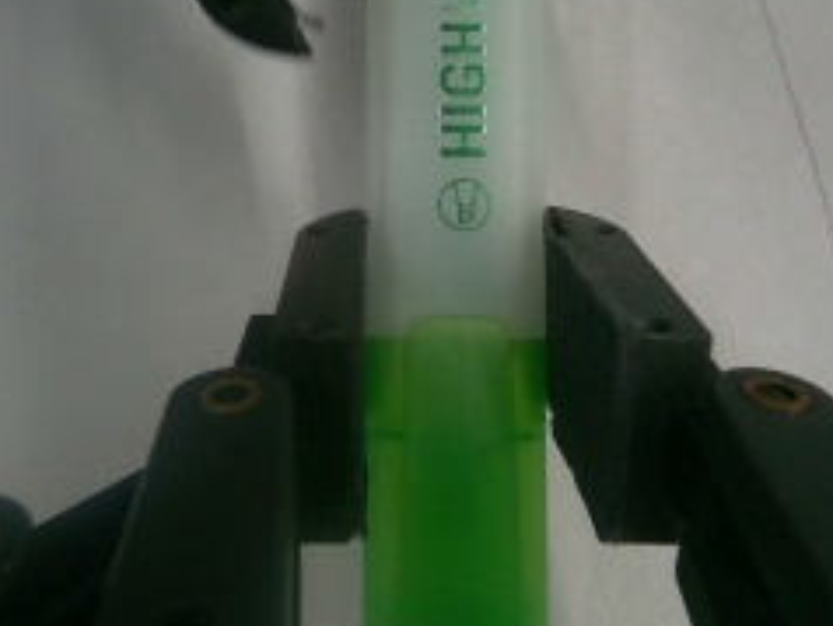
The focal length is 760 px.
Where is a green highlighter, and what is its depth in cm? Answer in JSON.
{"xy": [456, 529], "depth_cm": 7.9}
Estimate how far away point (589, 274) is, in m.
0.08
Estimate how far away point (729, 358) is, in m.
0.13
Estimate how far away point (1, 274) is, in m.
0.14
